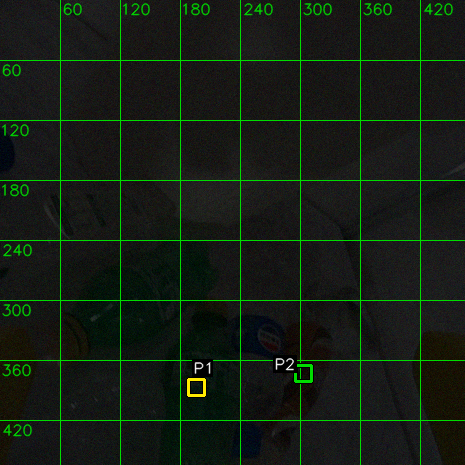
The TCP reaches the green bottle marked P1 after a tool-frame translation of 0.8 in left, 6.0 in down and 4.2 in forward.
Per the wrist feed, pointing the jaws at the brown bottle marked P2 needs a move down.
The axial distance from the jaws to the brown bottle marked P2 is 7.2 in.
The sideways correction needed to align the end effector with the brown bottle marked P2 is 3.0 in right.
